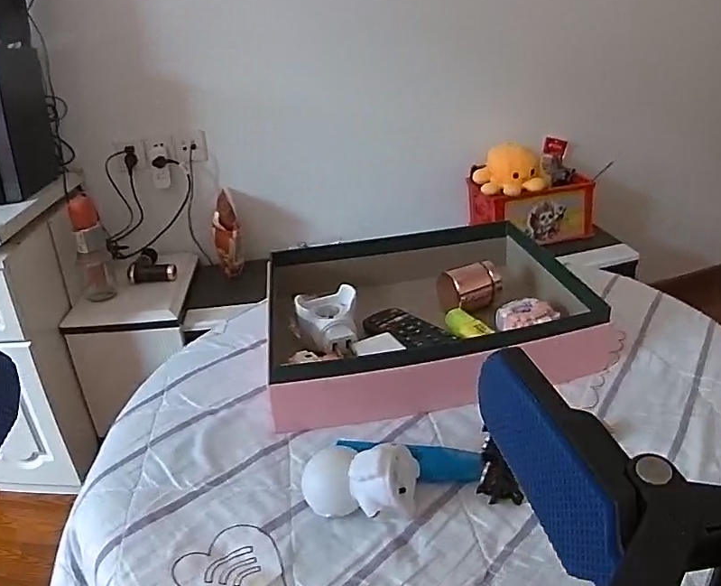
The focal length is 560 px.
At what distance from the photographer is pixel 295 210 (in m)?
1.547

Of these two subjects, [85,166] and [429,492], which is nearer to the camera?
[429,492]

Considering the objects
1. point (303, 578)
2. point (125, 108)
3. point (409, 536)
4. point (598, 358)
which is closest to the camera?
point (303, 578)

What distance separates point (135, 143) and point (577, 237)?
126.8cm

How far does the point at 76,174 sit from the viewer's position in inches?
54.05

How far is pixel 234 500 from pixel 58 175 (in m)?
1.266

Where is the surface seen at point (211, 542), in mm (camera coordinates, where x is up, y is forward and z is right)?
(-158, 314, -83)

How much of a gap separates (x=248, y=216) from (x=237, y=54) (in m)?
0.452

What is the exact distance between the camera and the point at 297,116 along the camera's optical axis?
143.9 cm

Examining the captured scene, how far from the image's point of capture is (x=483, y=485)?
0.343 metres

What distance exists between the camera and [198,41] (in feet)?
4.306

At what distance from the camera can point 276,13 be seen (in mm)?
1318

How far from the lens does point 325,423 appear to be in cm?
42.1

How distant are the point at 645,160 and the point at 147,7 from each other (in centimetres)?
163.3

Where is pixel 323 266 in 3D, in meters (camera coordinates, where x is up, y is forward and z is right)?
(0.029, 0.615, -0.041)

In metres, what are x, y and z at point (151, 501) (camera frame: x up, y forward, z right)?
(-0.147, 0.342, -0.133)

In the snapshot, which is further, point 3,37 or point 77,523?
point 3,37

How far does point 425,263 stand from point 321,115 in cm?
94.4

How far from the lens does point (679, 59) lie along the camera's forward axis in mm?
1558

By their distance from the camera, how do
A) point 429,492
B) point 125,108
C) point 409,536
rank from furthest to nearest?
point 125,108, point 429,492, point 409,536

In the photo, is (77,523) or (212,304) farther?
(212,304)

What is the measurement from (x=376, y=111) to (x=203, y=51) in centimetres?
50.0

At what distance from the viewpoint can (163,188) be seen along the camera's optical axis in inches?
56.83
